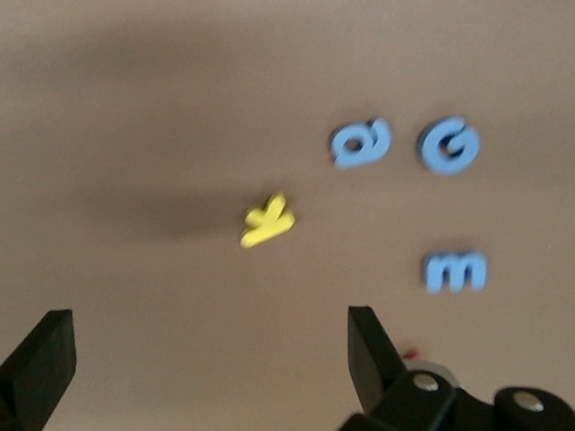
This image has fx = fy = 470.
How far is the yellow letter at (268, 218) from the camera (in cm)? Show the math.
Real span ≈ 3.2 cm
Edges: (243, 231), (288, 209)
Span in pixels = √((288 − 243)² + (231 − 209)²) = 50 px
Distance from the camera = focal length × real span ÷ span in pixels = 470 × 3.2 ÷ 50 = 30.1 cm
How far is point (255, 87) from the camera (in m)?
0.268
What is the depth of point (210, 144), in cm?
28.0
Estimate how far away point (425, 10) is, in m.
0.253
